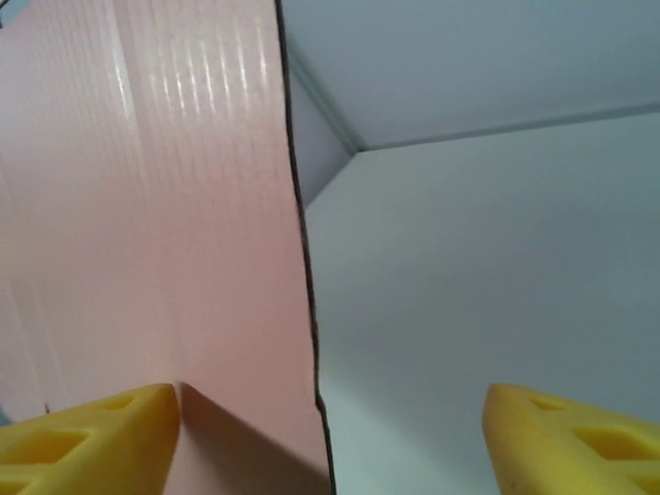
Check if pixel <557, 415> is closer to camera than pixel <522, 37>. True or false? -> True.
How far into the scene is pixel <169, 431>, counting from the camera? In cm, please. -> Approximately 8.7 centimeters.
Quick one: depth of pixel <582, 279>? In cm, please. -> Approximately 35.9 centimeters.
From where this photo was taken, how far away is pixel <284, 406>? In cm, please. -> Approximately 8.0 centimeters.
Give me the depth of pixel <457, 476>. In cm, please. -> Approximately 30.7 centimeters.
